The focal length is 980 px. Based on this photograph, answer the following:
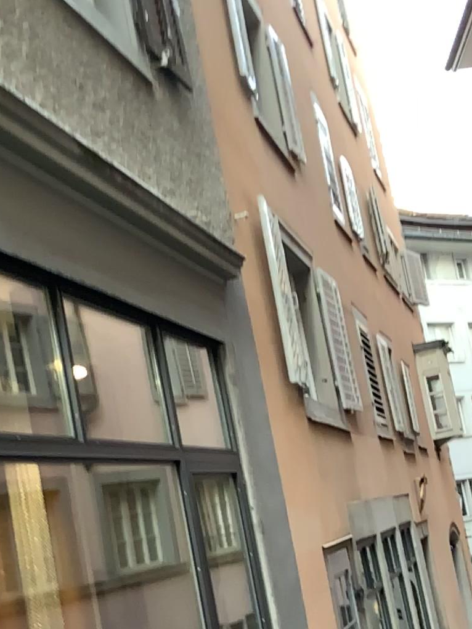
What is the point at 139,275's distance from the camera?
472cm

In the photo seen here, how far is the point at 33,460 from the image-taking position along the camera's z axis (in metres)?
3.31

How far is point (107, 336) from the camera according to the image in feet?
15.1

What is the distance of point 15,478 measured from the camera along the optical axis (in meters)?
4.30

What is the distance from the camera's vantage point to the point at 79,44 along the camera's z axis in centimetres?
462

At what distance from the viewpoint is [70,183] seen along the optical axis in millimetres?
4151
